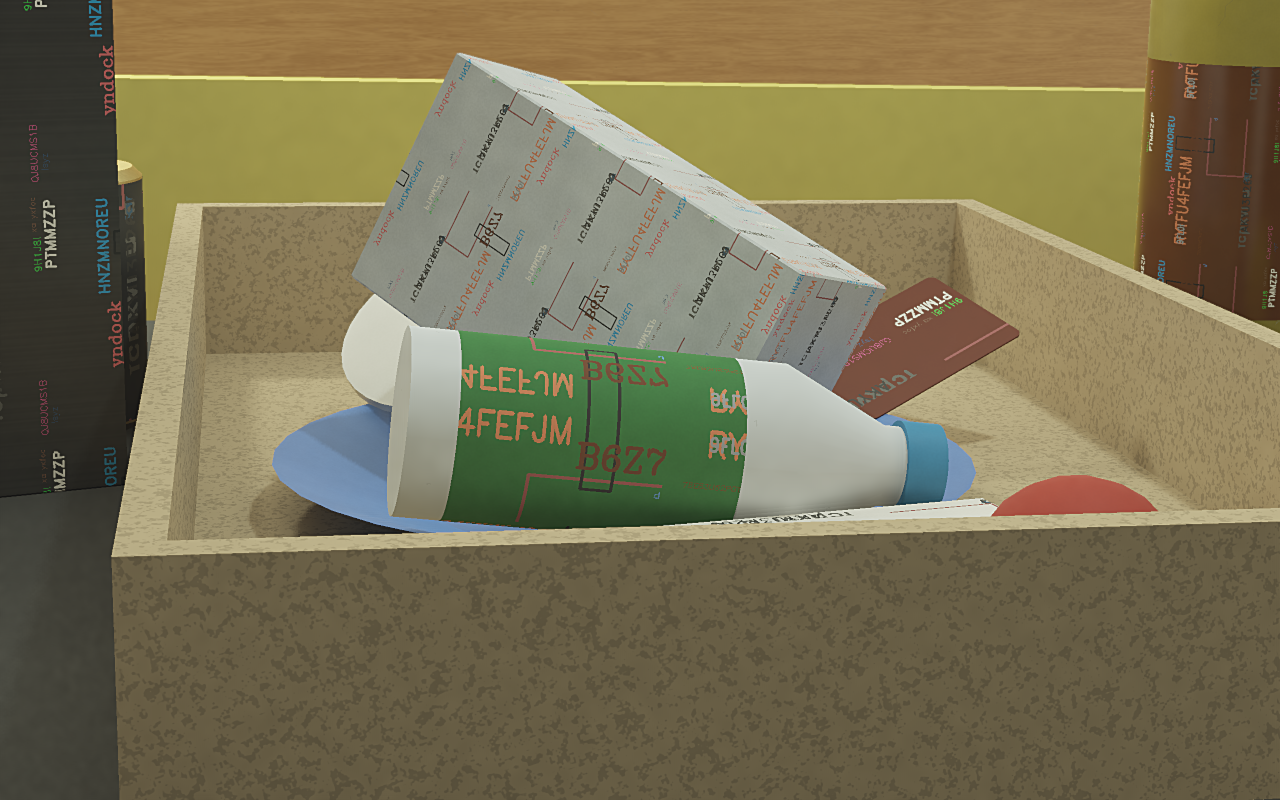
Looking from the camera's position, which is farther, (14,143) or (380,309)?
(380,309)

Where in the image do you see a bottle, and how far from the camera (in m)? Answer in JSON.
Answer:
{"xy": [633, 438], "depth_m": 0.689}

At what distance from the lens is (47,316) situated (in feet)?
2.802

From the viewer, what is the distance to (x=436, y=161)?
0.841 m

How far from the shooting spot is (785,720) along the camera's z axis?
56.8 centimetres

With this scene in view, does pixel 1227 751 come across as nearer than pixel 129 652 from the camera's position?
No

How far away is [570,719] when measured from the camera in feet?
1.832

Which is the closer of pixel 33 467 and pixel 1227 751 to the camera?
pixel 1227 751

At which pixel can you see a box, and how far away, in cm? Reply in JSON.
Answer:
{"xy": [597, 237], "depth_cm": 80.2}

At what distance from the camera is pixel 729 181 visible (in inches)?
50.77

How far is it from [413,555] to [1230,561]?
8.12 inches

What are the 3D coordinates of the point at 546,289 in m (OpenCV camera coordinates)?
(-0.033, -0.039, 0.813)

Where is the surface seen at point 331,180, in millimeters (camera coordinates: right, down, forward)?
(-172, -122, 1276)

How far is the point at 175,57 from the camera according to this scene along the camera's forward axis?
12.727 ft

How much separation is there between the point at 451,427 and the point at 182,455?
82mm

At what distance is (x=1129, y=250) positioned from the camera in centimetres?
131.2

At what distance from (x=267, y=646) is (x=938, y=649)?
16.5 centimetres

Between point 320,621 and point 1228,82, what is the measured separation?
62.2 cm

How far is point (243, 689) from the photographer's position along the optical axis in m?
0.543
